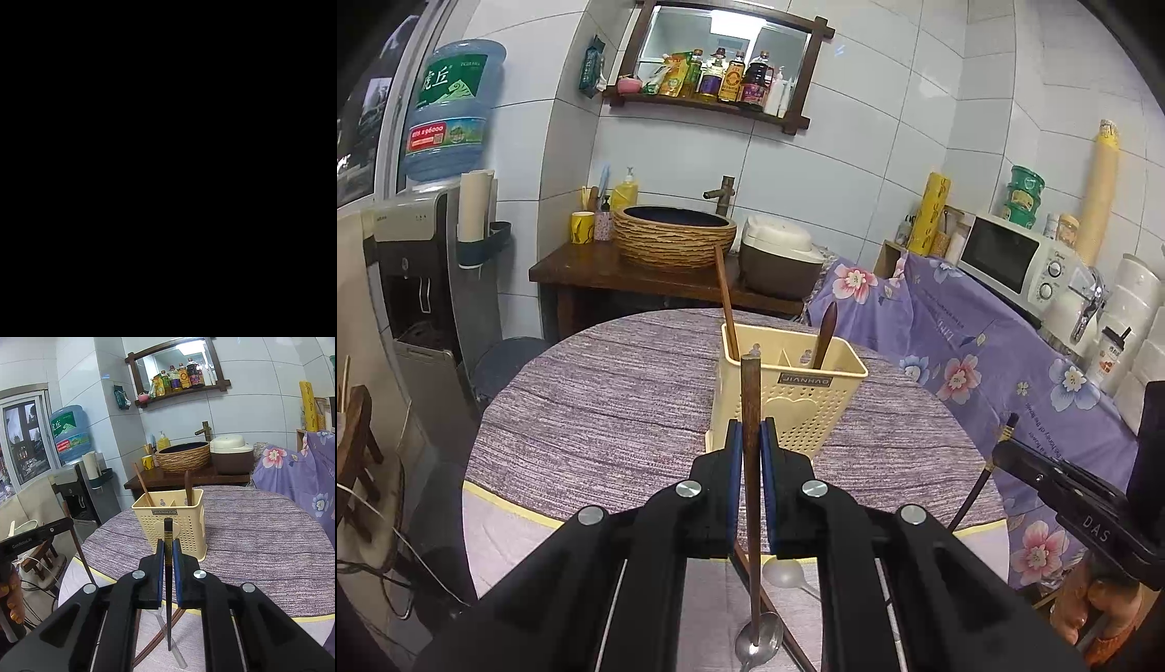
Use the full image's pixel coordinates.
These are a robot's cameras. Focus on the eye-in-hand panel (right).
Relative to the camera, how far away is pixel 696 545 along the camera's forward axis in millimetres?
65

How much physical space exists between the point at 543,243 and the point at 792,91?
1.02 m

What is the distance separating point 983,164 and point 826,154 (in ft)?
2.23

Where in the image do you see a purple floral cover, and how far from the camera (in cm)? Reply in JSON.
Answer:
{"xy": [984, 363], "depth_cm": 71.0}

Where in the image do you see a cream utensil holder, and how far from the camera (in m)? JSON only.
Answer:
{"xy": [792, 393], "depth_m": 0.293}

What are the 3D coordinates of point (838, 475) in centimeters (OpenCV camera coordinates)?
(11.0, 16.4, 37.0)

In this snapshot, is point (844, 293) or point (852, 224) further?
point (852, 224)

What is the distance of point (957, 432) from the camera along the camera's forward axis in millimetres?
487

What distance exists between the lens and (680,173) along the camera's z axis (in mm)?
1037

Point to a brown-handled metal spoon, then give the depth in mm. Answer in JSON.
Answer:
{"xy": [752, 465], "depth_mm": 113}

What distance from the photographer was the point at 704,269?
0.91 metres

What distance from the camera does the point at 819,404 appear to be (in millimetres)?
307

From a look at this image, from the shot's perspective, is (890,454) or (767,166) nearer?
(890,454)

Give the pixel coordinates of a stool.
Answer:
(357, 445)

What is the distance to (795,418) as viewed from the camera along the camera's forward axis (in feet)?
1.03

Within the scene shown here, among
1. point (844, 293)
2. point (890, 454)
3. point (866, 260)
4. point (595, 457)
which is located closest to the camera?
point (595, 457)

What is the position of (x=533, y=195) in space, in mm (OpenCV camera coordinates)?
(-599, -418, 644)

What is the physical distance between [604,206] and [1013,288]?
1377 millimetres

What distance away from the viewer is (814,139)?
3.378 ft

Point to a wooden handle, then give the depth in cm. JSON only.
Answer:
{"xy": [826, 336], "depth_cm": 33.2}

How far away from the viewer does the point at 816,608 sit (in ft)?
0.71

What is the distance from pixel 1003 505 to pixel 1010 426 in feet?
1.22

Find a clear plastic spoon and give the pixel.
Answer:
(790, 574)
